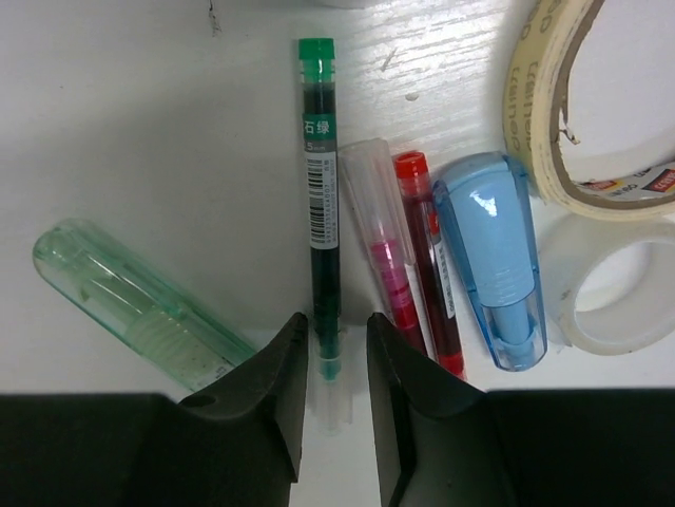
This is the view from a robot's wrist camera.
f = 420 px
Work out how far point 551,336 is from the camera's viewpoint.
Its depth is about 15.5 cm.

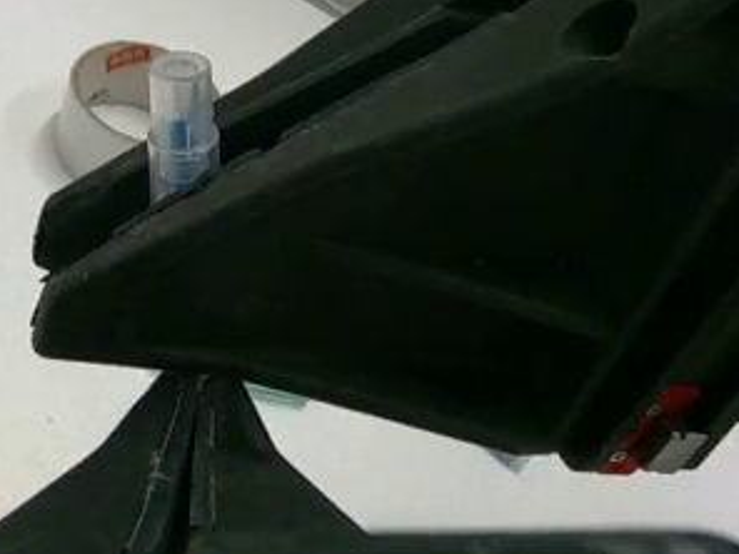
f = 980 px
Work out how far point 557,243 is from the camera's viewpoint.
Its depth is about 13.5 cm.

